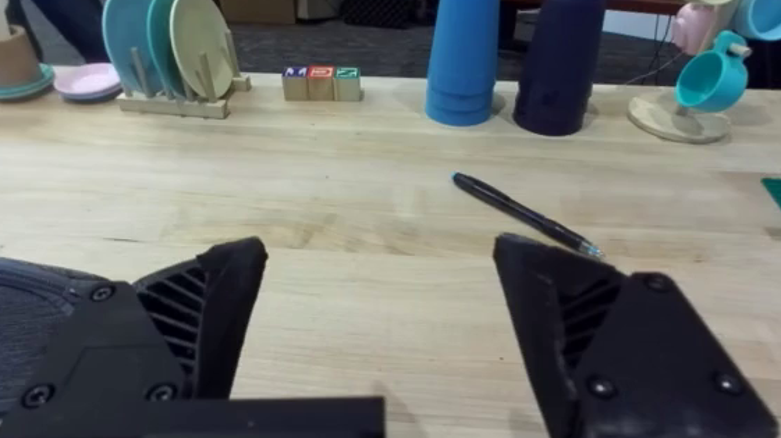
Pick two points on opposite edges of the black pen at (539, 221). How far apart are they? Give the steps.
Physical span ≈ 14.4 cm
Edge pixels: (453, 175), (603, 256)
Span in the image = √((603 - 453)² + (256 - 175)²) = 170 px
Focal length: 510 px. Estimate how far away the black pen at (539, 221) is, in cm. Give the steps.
Distance = focal length × physical span / span in the image = 510 × 14.4 / 170 = 43.2 cm
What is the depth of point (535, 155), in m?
0.507
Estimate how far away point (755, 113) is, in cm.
57.4
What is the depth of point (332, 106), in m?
0.586
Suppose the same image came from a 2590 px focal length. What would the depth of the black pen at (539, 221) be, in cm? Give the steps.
Distance = focal length × physical span / span in the image = 2590 × 14.4 / 170 = 219.4 cm
